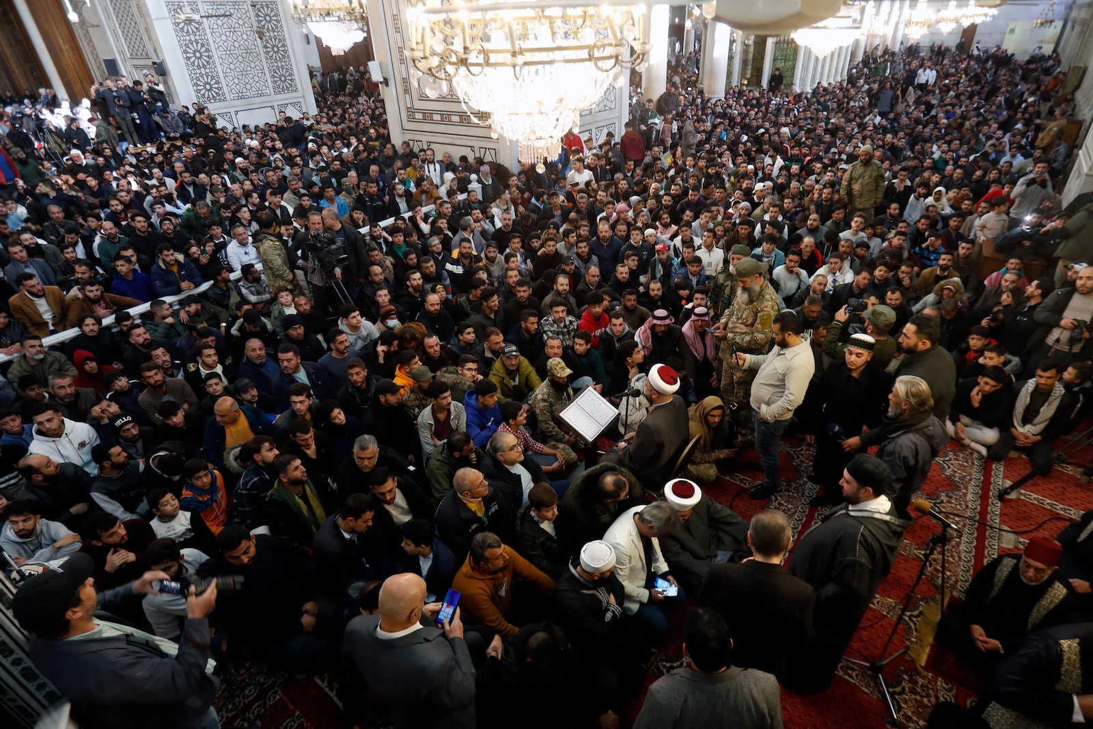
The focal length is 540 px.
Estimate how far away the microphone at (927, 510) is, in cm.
241.6
